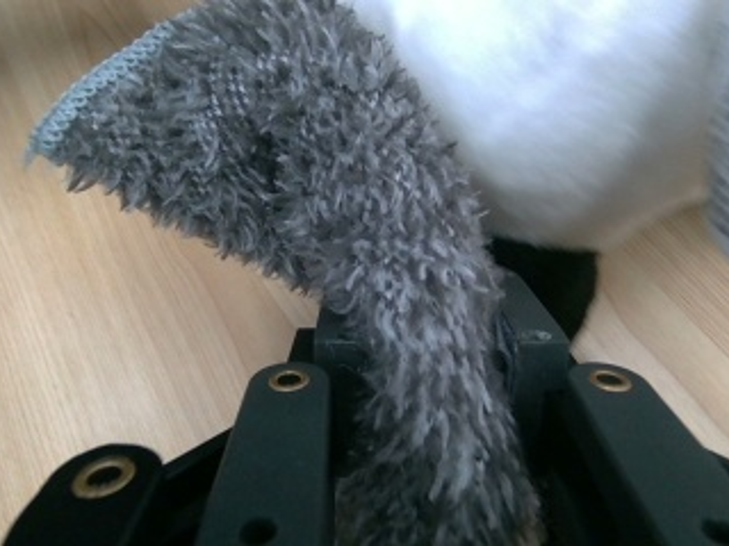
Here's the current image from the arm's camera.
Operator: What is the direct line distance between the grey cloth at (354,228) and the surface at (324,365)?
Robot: 2.3 centimeters
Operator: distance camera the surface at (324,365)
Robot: 7.9 centimeters
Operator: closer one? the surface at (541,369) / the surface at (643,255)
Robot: the surface at (541,369)
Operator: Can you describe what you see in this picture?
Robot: A fuzzy grey cloth-like item with a pale blue stitched edge sits between my black gripper's jaws, with a fluffy white object behind it on a light wood-grain surface.
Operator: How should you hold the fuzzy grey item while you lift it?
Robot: Grip it firmly and lift slowly.
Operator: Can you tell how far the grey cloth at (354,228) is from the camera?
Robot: 8.5 centimeters
